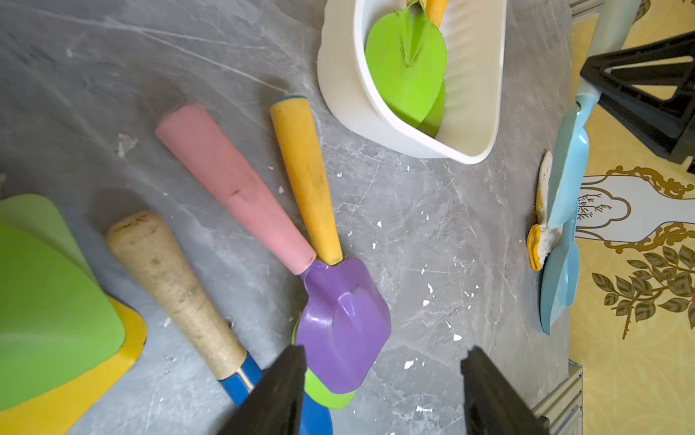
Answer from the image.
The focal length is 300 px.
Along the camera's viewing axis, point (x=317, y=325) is 186 millimetres out.
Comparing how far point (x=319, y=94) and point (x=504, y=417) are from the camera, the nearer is point (x=504, y=417).
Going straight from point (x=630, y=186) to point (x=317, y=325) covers 683 millimetres.
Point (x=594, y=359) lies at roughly 582 millimetres from the camera.
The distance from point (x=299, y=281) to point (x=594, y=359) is 693 millimetres.
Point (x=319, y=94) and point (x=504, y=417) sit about 205 millimetres from each other.
